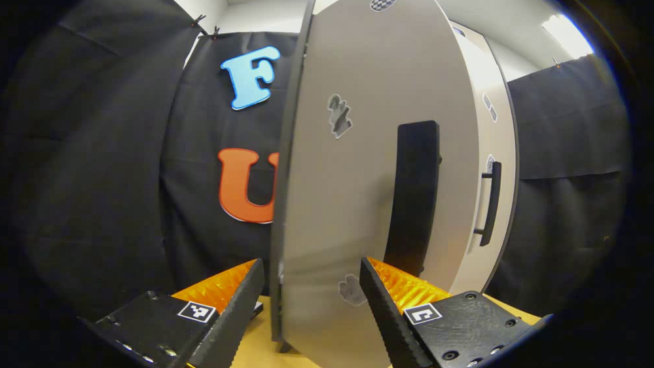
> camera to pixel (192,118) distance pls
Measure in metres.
0.694 metres.
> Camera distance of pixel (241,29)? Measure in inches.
28.9 inches.
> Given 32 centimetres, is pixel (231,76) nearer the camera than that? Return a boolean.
False
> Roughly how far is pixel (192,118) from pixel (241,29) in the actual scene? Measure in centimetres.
62.1 centimetres.
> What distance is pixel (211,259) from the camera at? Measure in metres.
0.727 metres.
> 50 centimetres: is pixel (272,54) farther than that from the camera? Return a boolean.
True
